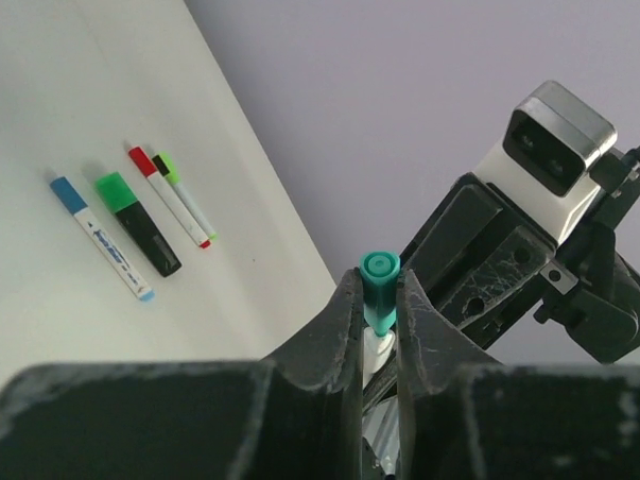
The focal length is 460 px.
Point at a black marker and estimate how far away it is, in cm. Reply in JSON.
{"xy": [120, 199], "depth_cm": 40.6}
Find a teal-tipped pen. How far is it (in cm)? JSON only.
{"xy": [379, 264], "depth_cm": 13.6}
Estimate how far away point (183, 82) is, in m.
0.594
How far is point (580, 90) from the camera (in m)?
0.638
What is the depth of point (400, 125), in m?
0.704
